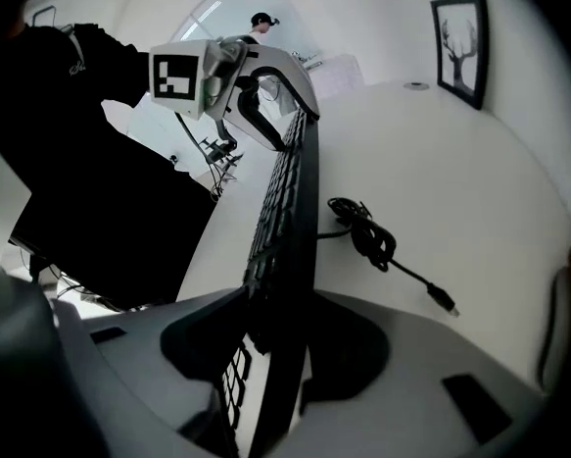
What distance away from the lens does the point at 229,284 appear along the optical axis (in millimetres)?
183

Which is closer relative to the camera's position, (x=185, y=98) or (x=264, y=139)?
(x=185, y=98)

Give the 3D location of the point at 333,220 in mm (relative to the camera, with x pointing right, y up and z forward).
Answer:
(54, 9, 162)

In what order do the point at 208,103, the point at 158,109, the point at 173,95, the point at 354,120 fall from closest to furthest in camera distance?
the point at 173,95, the point at 208,103, the point at 354,120, the point at 158,109

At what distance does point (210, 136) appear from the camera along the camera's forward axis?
7.807 ft

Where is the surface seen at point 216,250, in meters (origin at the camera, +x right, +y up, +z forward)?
(-0.114, -0.037, 0.232)

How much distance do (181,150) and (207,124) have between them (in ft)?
3.068

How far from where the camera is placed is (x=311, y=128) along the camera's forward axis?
14.4 centimetres

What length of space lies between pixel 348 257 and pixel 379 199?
73mm

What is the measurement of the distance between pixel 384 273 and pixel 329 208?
9.1 cm

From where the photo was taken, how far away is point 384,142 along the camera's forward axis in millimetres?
178

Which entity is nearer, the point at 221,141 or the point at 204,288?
the point at 204,288

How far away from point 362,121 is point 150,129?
3.923 m

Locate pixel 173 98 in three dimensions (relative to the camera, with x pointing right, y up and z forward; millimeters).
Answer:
(-124, 146, 104)

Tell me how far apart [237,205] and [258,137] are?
134mm

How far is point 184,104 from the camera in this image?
0.114 metres

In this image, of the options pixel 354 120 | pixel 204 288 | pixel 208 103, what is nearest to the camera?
pixel 208 103

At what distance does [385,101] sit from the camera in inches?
8.94

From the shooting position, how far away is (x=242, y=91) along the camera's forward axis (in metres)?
0.128

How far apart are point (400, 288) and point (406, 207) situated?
3.14 inches

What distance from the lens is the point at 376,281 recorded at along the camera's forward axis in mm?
113

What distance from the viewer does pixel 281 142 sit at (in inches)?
7.20

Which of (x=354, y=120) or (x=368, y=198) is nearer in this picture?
(x=368, y=198)
